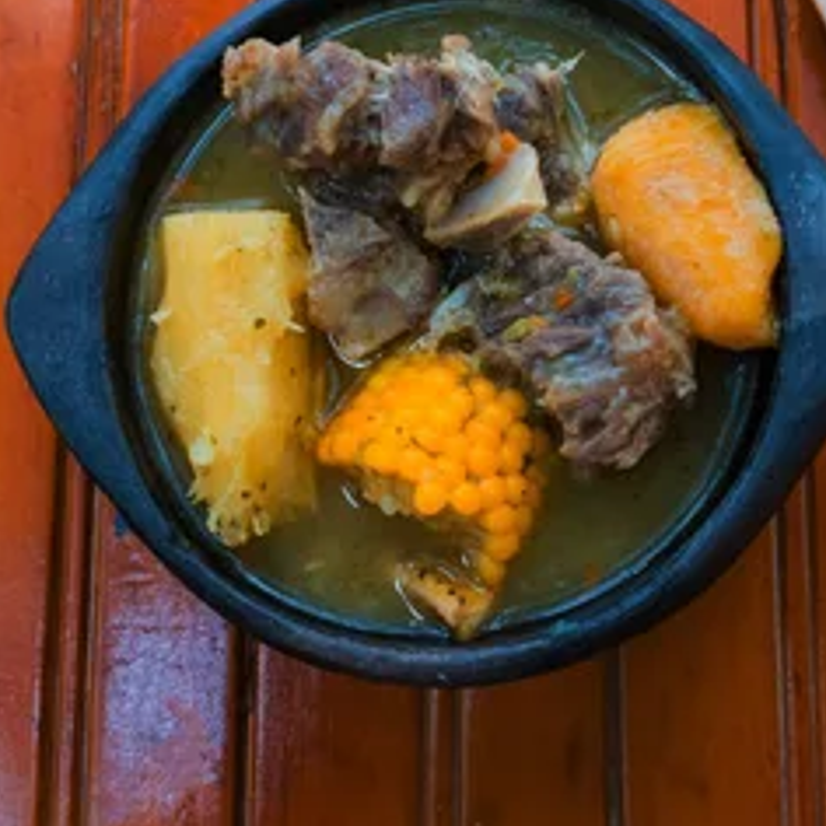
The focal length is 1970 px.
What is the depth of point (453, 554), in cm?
48.1
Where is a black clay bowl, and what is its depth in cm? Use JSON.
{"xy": [183, 103], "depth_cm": 48.3}
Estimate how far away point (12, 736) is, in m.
0.549
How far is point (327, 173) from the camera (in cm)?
48.3
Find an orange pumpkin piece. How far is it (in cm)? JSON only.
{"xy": [691, 222], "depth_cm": 47.9}
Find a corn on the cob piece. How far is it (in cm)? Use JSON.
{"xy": [442, 453], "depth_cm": 46.4}
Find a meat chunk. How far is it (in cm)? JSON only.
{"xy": [369, 117], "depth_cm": 46.9}
